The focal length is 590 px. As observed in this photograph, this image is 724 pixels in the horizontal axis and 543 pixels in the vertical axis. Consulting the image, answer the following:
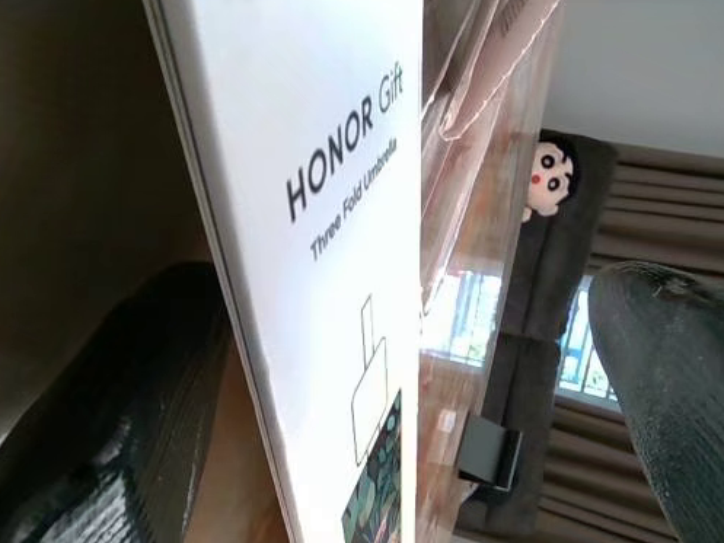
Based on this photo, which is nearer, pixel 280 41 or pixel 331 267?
pixel 280 41

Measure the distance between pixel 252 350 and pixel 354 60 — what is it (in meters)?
0.041

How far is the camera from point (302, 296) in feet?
0.249

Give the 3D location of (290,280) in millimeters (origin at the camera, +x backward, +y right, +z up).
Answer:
(-72, -9, -1)

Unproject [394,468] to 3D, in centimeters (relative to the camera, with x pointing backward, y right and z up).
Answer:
(-15.5, 0.8, -5.2)

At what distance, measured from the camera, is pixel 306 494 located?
0.095 meters

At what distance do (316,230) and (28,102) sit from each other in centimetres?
3.9

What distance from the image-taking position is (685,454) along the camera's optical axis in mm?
77

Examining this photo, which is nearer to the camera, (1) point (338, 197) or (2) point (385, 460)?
(1) point (338, 197)

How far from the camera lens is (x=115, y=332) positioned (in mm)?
69

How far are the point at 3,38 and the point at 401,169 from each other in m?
0.064

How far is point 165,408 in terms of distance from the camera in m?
0.063

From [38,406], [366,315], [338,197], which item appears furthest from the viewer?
[366,315]

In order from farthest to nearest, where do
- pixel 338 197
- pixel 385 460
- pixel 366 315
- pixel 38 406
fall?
pixel 385 460, pixel 366 315, pixel 338 197, pixel 38 406

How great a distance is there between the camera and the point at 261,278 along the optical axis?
0.065m

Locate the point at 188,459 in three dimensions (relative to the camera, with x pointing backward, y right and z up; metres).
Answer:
(-0.072, -0.022, -0.024)

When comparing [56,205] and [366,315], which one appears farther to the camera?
[366,315]

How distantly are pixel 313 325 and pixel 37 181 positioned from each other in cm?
4.0

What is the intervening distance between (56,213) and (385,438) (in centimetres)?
9.3

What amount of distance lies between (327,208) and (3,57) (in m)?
0.042

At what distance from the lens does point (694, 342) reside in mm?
74

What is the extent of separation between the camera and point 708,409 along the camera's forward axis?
72mm

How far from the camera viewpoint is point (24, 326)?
7.3cm
